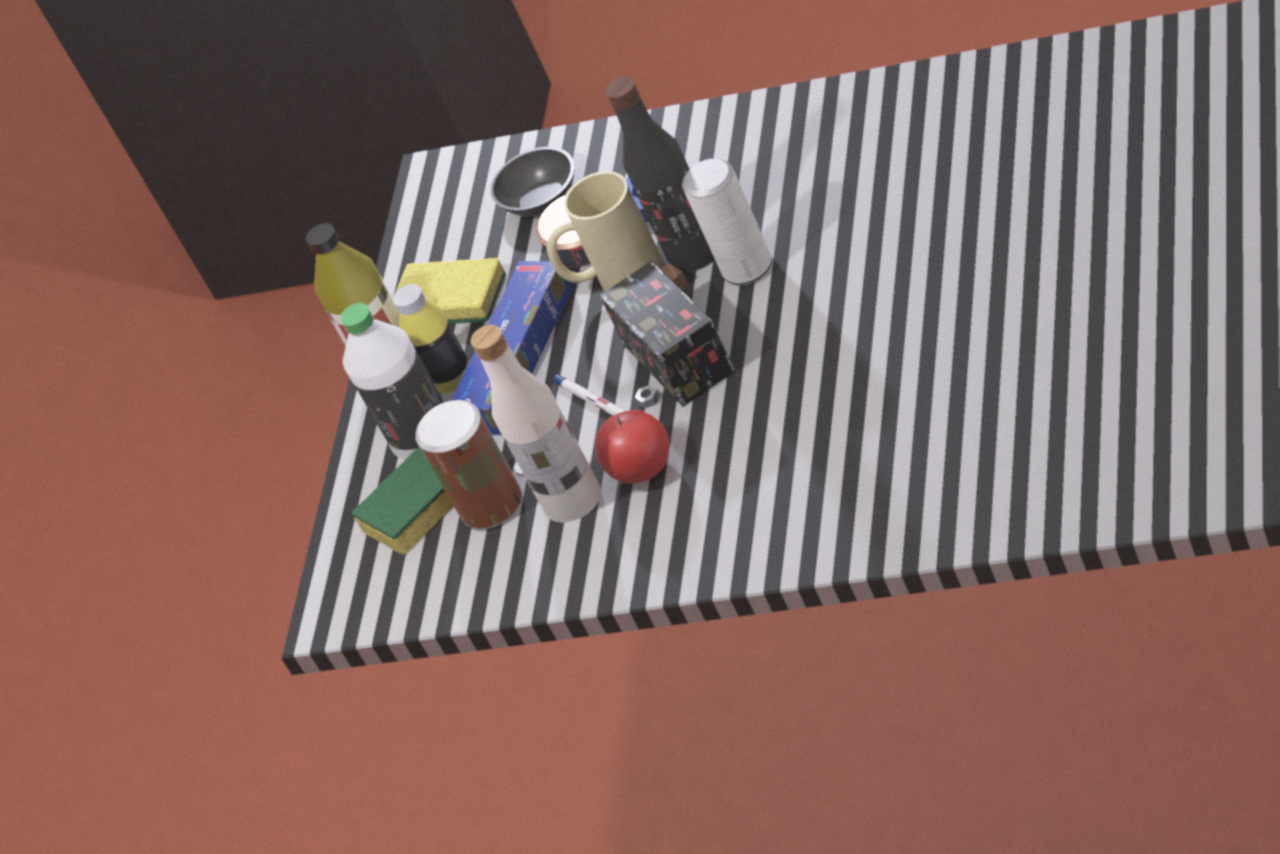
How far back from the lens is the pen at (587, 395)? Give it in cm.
Approximately 336 centimeters

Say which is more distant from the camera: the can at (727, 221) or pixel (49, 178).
Pixel (49, 178)

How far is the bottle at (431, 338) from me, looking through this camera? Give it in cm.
Approximately 339 centimeters

